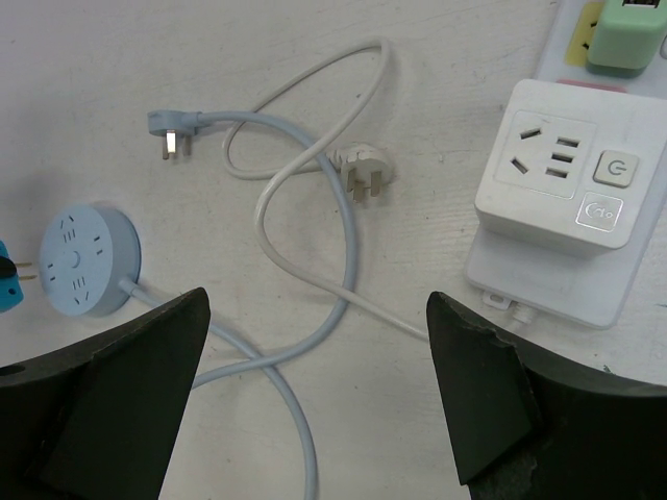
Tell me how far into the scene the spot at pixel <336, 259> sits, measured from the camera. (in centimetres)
29.3
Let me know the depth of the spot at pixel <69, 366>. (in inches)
3.1
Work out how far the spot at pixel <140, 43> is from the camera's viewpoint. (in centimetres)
38.7
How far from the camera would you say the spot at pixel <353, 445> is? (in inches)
11.0
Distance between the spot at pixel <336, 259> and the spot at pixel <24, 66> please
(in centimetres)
44.7
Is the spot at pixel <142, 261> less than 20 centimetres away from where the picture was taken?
No.
